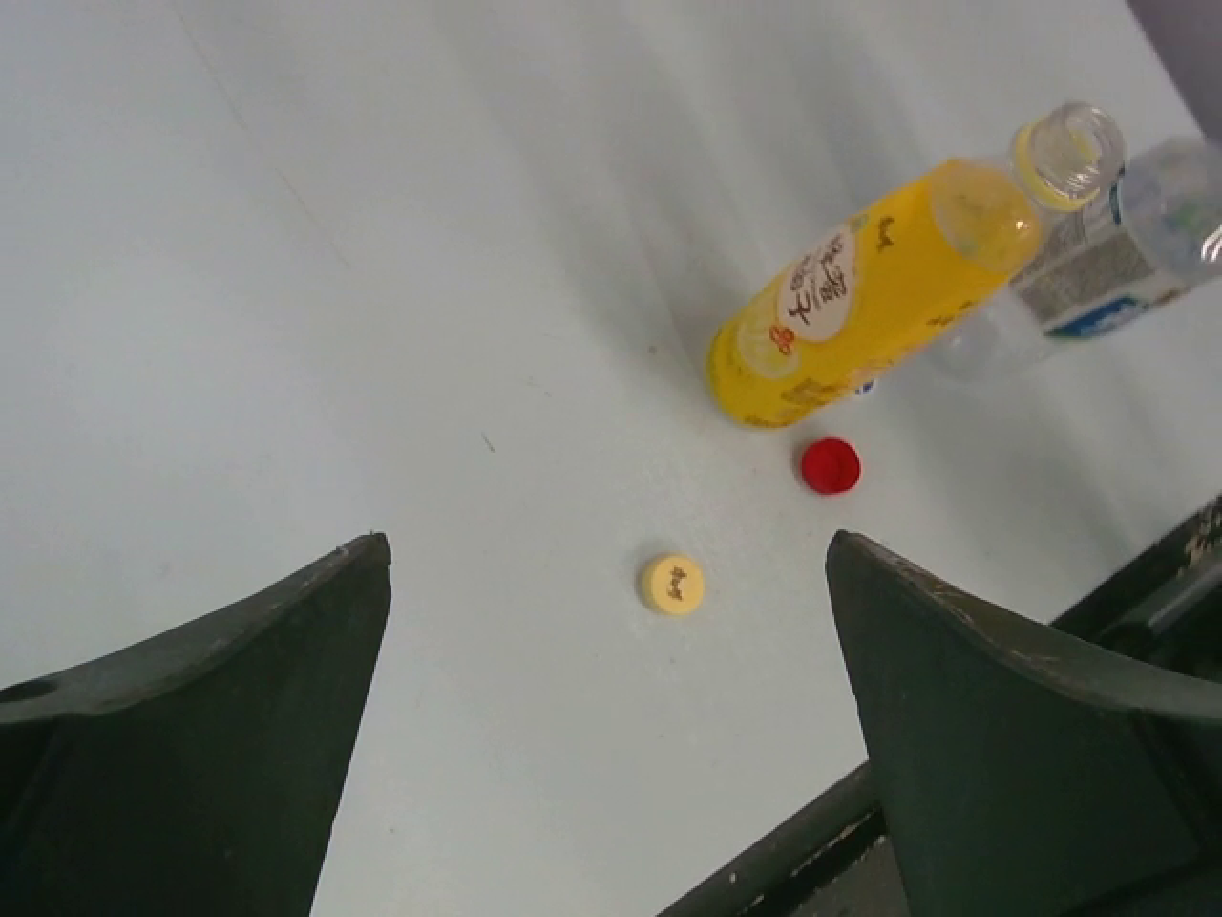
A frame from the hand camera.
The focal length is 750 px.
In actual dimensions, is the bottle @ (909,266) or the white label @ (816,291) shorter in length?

The white label.

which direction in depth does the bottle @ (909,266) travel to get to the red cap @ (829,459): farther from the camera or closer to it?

Farther.

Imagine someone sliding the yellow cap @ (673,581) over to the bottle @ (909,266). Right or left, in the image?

Right.

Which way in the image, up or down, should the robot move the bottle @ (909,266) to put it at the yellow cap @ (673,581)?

Down.

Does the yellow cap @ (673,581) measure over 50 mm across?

Nope.

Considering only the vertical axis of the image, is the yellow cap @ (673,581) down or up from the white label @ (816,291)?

Down.

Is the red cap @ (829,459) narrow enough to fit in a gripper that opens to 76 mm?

Yep.

